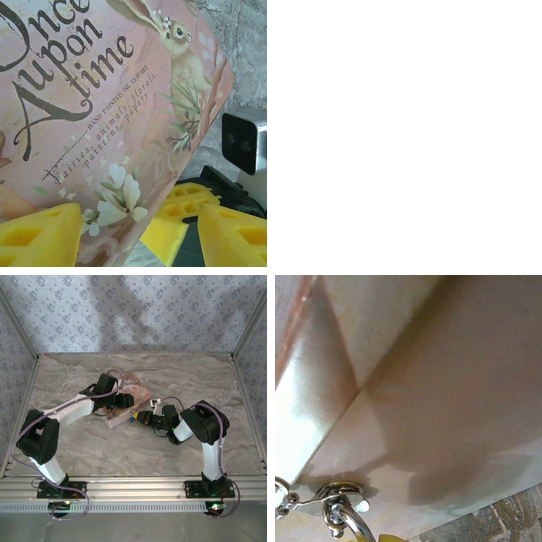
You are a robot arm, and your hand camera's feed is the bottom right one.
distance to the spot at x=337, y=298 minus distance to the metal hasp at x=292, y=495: -4.8 cm
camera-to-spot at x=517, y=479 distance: 9.8 cm
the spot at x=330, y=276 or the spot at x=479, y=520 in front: the spot at x=330, y=276
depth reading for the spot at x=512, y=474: 9.4 cm
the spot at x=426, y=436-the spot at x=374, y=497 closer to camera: the spot at x=426, y=436
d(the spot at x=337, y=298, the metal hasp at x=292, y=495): 6.7 cm
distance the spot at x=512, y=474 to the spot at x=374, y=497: 4.1 cm
